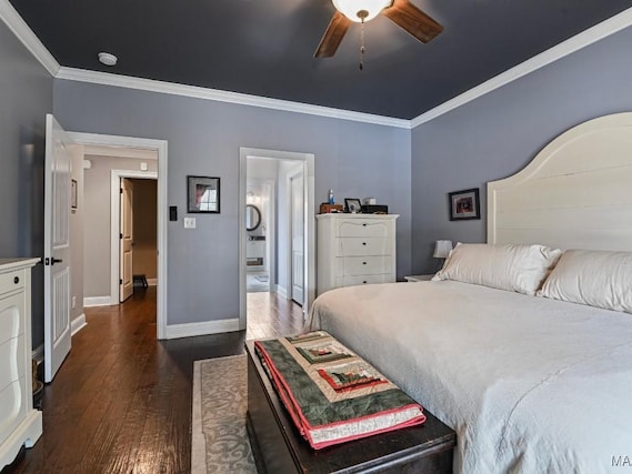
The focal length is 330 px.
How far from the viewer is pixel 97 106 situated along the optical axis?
3251mm

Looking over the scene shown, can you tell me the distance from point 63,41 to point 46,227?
1.46 meters

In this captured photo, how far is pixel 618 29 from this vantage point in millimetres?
2222

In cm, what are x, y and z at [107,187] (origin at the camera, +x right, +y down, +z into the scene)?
(-307, -74, 500)

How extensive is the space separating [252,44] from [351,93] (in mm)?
1276

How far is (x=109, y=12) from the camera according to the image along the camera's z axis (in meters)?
2.29

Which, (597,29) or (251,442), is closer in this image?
(251,442)

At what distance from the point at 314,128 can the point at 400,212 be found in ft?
5.17

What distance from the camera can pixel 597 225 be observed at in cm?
231

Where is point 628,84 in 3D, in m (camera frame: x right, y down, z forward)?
(2.12, -1.03, 2.18)

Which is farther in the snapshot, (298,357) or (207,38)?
(207,38)

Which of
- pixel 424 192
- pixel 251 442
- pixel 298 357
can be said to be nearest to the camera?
pixel 298 357

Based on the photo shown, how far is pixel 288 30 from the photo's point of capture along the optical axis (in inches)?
97.3

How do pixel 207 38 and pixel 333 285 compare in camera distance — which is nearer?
pixel 207 38

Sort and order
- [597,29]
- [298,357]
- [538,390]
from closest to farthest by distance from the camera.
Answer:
[538,390] < [298,357] < [597,29]

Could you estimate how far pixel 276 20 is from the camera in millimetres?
2360

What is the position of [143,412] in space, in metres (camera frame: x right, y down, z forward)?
(-1.05, 1.07, 2.07)

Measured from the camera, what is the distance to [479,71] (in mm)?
3046

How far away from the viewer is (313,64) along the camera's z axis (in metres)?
2.97

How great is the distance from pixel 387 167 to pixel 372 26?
2130mm

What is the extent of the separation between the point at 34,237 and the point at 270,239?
388cm

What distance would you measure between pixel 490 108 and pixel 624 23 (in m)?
1.16

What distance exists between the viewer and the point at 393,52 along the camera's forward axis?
108 inches
